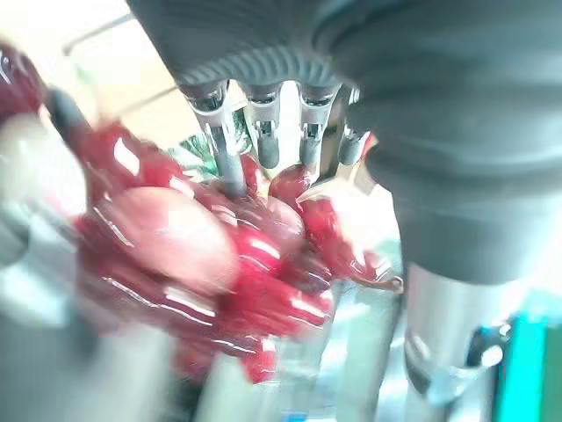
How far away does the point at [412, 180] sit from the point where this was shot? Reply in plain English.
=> That's 6.7 cm.
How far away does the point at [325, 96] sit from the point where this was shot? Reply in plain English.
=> Approximately 12.2 cm.
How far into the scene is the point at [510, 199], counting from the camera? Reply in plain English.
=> Around 6.0 cm.
